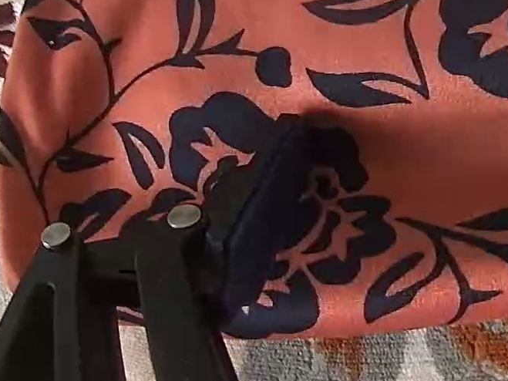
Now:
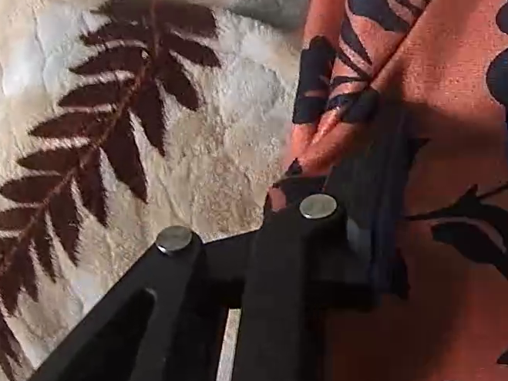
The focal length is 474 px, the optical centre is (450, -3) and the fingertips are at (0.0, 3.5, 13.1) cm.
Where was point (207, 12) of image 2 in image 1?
[11, 5]
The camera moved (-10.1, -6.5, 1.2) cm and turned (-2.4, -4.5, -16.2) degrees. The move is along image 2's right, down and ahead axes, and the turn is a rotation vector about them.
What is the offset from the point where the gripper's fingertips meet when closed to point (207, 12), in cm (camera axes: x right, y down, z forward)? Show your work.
Same point in image 1: (11, 5)
Lens distortion: too large to triangulate
Depth ≈ 15.4 cm
Right of the camera ≈ -8.7 cm
Down from the camera ≈ 0.5 cm
Offset = (right, down, depth) - fingertips = (-8.7, 0.5, 15.4) - (0.0, 3.5, 13.1) = (-8.7, -3.0, 2.3) cm
Between the fingers? no
